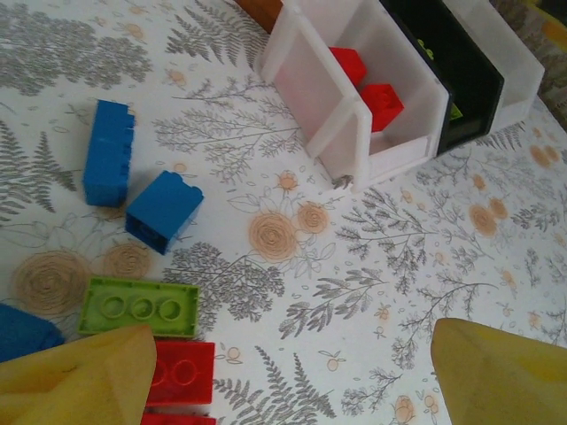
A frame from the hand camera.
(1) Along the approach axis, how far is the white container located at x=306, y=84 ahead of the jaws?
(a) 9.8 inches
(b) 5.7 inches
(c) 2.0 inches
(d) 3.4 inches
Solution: a
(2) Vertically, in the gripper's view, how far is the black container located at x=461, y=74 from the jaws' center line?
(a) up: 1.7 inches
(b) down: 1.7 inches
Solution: a
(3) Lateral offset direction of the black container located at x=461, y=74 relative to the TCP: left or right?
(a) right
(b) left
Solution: a
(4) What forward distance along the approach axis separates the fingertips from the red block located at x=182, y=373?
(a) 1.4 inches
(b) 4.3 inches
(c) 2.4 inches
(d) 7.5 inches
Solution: c
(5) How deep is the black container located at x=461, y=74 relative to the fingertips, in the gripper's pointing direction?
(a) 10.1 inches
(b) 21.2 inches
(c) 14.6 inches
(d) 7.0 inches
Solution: c
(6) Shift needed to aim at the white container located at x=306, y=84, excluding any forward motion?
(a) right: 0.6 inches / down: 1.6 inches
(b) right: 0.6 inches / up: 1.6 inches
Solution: b
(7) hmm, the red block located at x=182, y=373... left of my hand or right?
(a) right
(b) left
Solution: b
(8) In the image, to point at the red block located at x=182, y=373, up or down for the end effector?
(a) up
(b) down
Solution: b
